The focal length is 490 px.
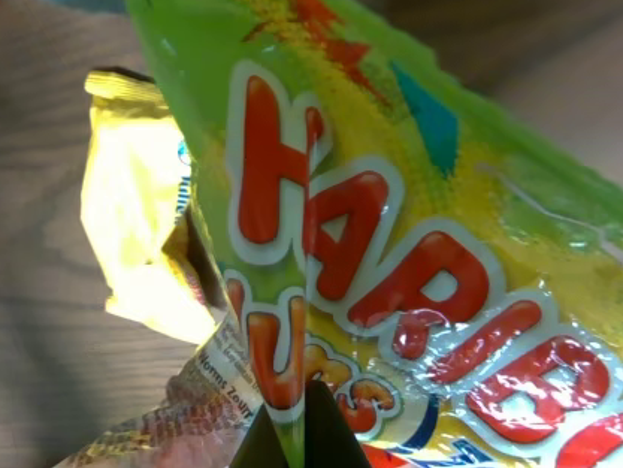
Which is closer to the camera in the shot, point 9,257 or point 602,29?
point 602,29

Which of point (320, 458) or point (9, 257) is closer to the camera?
point (320, 458)

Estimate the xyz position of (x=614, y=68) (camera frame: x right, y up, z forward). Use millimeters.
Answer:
(111, 61, 181)

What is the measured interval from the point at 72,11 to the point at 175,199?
9.9 cm

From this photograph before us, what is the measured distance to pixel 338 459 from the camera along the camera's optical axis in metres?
0.065

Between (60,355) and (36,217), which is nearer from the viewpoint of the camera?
(36,217)

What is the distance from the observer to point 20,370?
292 mm

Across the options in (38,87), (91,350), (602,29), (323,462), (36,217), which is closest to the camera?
(323,462)

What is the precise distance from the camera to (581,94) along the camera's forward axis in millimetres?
186

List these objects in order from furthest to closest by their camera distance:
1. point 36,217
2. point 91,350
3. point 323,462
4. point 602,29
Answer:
point 91,350 > point 36,217 > point 602,29 > point 323,462

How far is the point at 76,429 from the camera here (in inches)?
11.75

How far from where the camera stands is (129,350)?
0.269 meters

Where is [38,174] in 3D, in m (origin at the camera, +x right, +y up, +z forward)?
(-0.141, 0.031, 0.244)

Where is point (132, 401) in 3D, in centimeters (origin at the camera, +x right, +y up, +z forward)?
(-10.6, -9.9, 28.1)

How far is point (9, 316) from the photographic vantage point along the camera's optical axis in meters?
0.279

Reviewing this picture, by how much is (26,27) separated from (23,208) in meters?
0.091

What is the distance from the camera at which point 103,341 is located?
27.1 cm

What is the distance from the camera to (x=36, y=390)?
0.294 metres

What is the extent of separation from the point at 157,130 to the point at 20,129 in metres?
0.090

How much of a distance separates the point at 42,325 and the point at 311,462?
263mm

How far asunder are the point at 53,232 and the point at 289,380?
22.7 cm

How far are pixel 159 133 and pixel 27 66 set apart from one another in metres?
0.085

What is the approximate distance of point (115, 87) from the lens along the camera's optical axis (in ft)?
0.700
